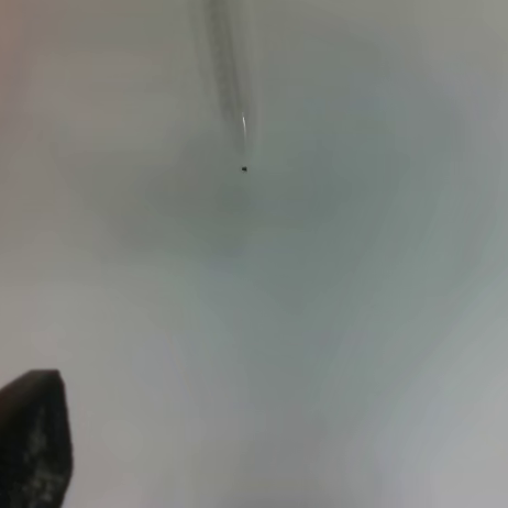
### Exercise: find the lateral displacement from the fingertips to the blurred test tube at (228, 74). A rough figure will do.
Approximately 42 mm left.

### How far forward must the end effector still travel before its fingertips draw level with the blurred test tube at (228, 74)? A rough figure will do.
The blurred test tube at (228, 74): 260 mm.

